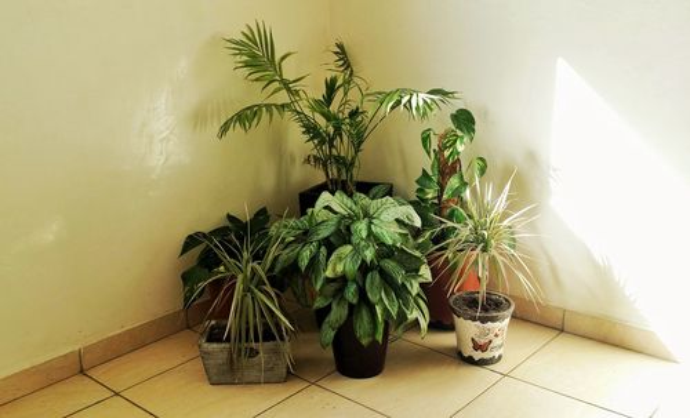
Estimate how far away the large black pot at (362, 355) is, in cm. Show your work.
Endpoints: (351, 318), (351, 378)
Real span ~ 20.5 cm
Apparent span = 378 - 318 = 60 px
Focal length ~ 640 px
Distance from the camera = focal length * real span / apparent span = 640 * 20.5 / 60 = 218.7 cm
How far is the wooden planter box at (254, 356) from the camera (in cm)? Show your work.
Endpoints: (198, 349), (290, 349)
Real span ~ 30.7 cm
Apparent span = 290 - 198 = 92 px
Distance from the camera = focal length * real span / apparent span = 640 * 30.7 / 92 = 213.6 cm
